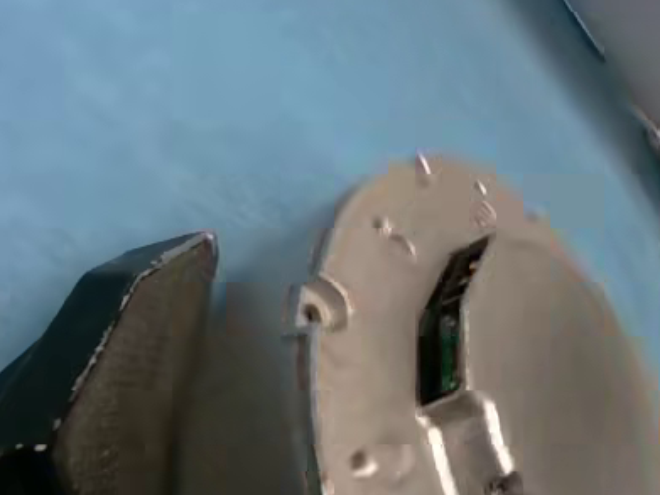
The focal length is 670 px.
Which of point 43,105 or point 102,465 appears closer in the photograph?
point 102,465

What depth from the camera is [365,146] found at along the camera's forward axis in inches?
6.62

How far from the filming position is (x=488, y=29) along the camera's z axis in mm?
278

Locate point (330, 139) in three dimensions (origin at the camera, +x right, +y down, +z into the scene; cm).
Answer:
(0.0, -2.6, 15.9)

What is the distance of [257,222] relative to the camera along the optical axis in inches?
5.09

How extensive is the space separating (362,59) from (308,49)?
0.075 feet

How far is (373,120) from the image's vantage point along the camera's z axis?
0.177m

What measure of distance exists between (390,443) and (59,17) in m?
0.092

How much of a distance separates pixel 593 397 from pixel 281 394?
47 mm

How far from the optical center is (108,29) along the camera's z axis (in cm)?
12.5

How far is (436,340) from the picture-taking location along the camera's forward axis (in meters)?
0.087

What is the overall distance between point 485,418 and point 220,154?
0.245 ft

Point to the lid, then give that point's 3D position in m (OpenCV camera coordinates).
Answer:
(556, 369), at (0.032, 0.017, 0.094)

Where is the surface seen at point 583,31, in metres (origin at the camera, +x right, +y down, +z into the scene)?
(0.161, -0.138, 0.404)

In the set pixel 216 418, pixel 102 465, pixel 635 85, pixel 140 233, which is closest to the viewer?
pixel 102 465

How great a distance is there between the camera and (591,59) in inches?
15.08

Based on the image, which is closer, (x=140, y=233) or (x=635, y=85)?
(x=140, y=233)

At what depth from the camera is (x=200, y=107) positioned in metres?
0.132
